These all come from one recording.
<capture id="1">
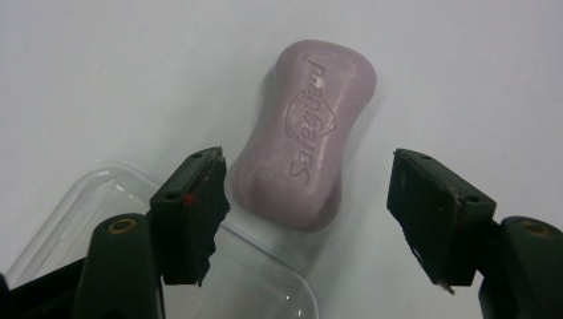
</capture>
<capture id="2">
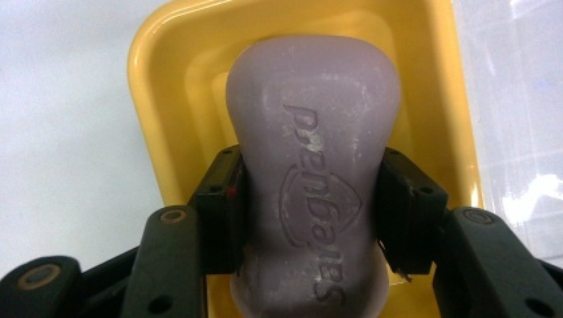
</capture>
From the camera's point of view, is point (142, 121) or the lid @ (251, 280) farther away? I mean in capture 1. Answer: point (142, 121)
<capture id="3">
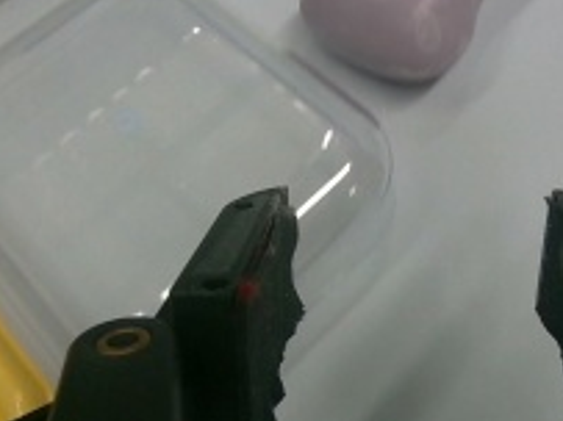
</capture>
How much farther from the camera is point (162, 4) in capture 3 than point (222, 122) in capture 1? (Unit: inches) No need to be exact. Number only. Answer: 2
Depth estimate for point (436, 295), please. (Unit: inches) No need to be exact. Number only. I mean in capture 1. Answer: 5
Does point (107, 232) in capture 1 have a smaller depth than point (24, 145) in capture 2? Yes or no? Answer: Yes
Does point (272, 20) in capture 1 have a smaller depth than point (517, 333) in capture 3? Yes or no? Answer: No
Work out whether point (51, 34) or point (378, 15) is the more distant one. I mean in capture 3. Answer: point (51, 34)
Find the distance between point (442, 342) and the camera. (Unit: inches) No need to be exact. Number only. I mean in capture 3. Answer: 6
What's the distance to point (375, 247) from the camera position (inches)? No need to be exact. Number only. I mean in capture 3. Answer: 6
